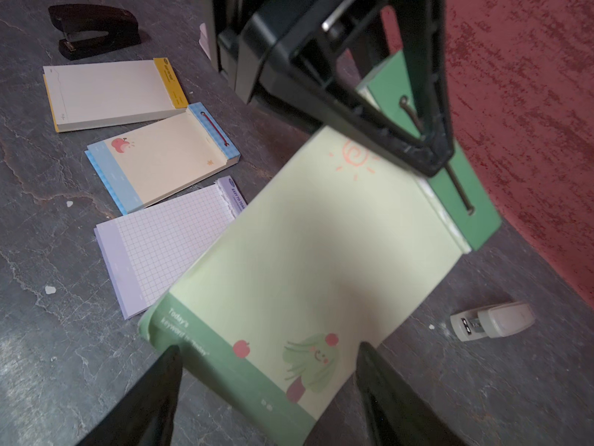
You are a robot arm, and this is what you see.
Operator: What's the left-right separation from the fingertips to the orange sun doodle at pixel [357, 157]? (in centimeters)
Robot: Just about 3.6 centimeters to the right.
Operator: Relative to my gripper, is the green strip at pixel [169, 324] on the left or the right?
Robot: Left, that's it.
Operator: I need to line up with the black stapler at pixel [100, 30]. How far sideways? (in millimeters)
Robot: Should be 223 millimeters to the left.
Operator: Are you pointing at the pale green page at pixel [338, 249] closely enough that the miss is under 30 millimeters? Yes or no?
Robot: no
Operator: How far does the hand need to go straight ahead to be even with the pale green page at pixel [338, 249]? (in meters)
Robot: Approx. 0.028 meters.
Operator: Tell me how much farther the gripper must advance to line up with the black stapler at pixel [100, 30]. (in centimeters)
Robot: Approx. 33.7 centimeters.
